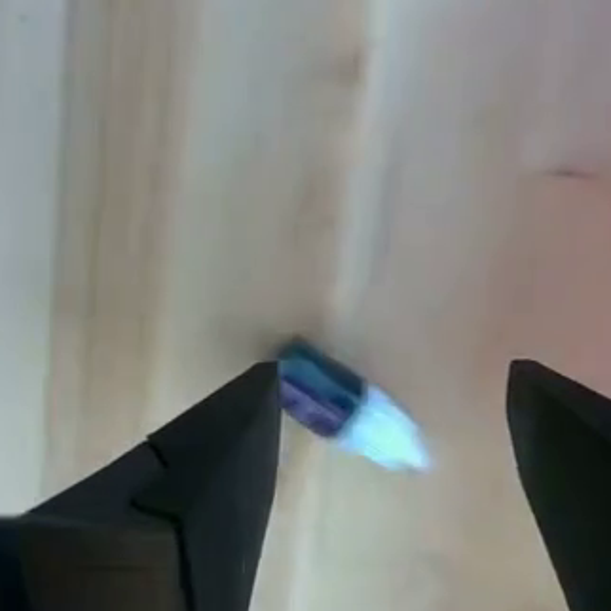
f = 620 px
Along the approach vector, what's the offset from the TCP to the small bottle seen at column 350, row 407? Depth-wise, along the approach, the small bottle seen at column 350, row 407 lies in front of the fingers by 4.2 cm.
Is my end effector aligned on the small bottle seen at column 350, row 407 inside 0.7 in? Nope.
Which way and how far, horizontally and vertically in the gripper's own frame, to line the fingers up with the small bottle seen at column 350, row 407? To center the small bottle seen at column 350, row 407 on the tool axis, the gripper moves 1.1 cm to the left and 2.8 cm down.
